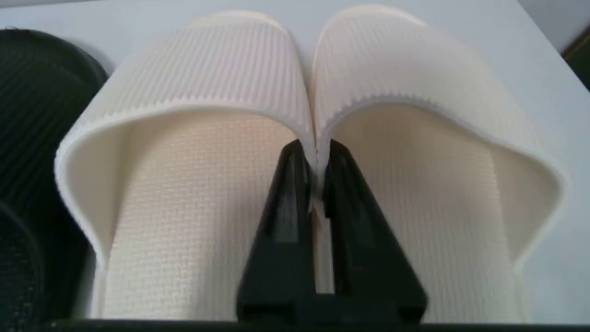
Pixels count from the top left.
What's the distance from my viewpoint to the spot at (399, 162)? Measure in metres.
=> 0.158
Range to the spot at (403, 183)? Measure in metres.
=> 0.155
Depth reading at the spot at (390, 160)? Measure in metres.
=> 0.157
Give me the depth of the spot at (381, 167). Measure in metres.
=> 0.156
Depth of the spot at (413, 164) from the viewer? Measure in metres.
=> 0.157
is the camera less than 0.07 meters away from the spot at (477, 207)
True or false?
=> False.
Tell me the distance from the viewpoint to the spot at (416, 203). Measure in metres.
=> 0.153
